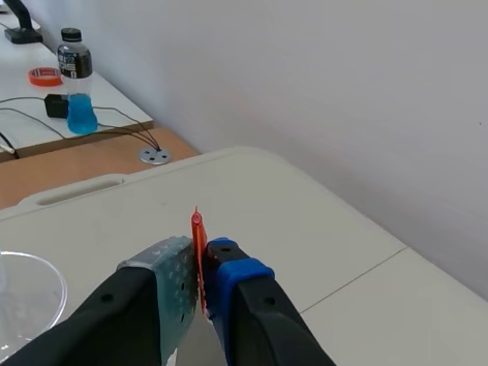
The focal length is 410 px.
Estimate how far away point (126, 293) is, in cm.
9.1
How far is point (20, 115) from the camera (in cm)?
96.3
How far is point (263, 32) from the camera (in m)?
0.688
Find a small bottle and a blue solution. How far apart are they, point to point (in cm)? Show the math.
Small bottle: at (73, 56), depth ≈ 83.1 cm
Blue solution: at (81, 120), depth ≈ 94.2 cm
Gap across the image ≈ 10.4 cm
Depth gap = 94.2 - 83.1 = 11.1 cm
Distance = √(gap across the image² + depth gap²) = √(10.4² + 11.1²) = 15.2 cm
